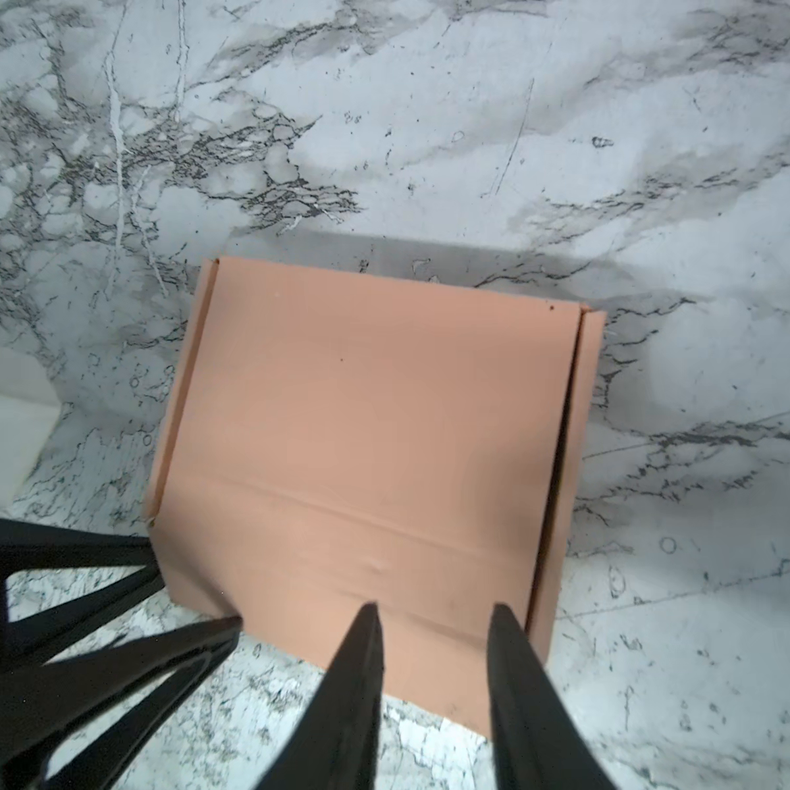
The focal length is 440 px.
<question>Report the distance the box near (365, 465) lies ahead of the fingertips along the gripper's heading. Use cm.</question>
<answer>around 6.3 cm</answer>
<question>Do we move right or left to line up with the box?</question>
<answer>left</answer>
